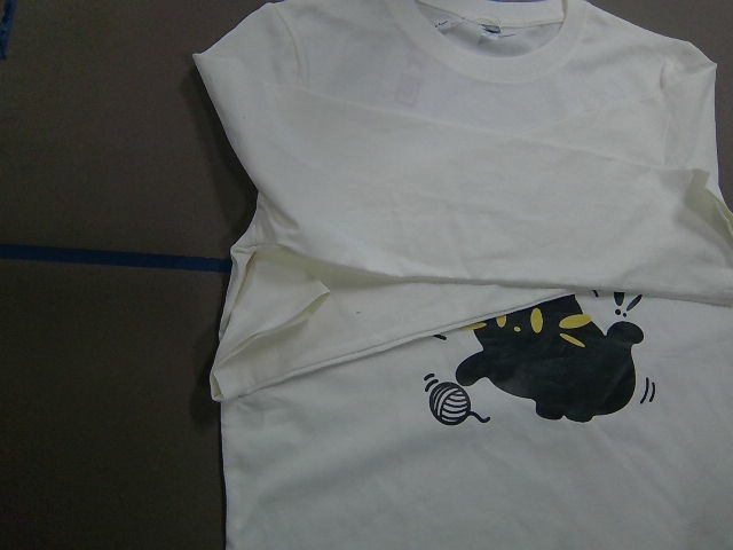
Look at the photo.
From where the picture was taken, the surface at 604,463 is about 40.4 cm away.
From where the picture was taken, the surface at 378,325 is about 39.1 cm away.
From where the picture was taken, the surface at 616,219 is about 46.6 cm away.
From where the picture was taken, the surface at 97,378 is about 34.4 cm away.
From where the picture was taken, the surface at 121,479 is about 33.2 cm away.
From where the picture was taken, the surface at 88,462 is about 33.1 cm away.
